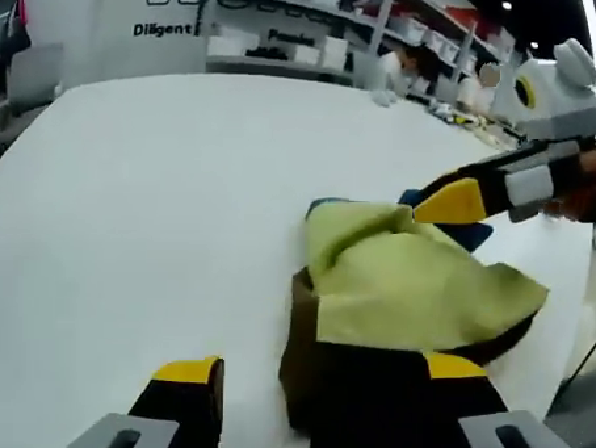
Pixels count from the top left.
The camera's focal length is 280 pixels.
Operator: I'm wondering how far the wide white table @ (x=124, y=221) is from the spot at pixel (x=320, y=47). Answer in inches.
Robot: 99.6
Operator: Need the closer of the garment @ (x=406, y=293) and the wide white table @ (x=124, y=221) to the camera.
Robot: garment
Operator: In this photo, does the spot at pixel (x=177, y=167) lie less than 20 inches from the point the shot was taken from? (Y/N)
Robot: Y.
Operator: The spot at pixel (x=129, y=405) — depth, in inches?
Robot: 4.6
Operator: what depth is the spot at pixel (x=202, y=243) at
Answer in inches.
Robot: 9.3
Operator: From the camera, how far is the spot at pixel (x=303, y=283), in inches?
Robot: 7.8
